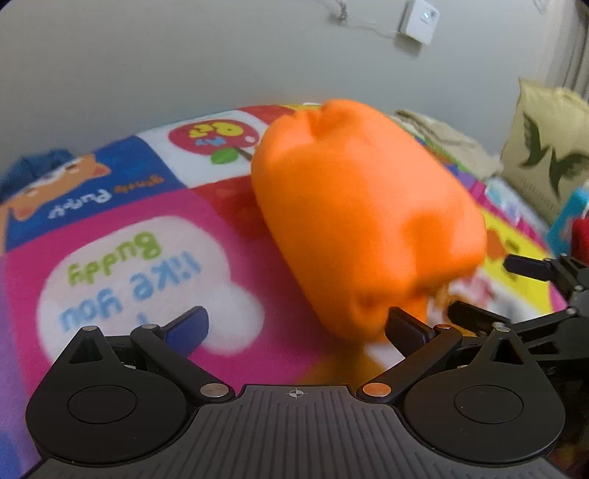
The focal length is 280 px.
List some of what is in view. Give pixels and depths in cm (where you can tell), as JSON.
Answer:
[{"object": "colourful cartoon blanket", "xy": [147, 258], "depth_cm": 16.7}, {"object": "blue garment", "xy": [33, 166]}, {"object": "folded orange garment", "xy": [364, 214], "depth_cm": 12.8}, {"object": "beige garment", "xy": [442, 140], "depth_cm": 52.1}]

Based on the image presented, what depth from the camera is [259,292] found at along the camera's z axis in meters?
0.173

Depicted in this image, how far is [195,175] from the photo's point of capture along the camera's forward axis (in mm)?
254

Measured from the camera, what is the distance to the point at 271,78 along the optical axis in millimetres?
656

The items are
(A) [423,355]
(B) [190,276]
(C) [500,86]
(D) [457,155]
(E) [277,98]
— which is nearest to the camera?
(A) [423,355]

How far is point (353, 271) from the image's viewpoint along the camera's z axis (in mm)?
125

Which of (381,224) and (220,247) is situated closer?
(381,224)

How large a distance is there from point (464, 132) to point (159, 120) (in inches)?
48.78

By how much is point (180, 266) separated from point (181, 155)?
16.3cm

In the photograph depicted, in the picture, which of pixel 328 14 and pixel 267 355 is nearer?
pixel 267 355

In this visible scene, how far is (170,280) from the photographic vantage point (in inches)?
6.33

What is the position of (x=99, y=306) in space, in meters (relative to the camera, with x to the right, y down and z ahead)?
(-0.120, 0.037, 0.131)

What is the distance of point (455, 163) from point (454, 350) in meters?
0.512

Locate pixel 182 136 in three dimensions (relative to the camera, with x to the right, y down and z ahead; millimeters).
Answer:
(-149, -138, 312)

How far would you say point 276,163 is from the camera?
16.6 centimetres

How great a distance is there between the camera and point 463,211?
144 mm

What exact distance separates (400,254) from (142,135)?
34.8 centimetres

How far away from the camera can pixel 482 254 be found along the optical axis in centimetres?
14.1
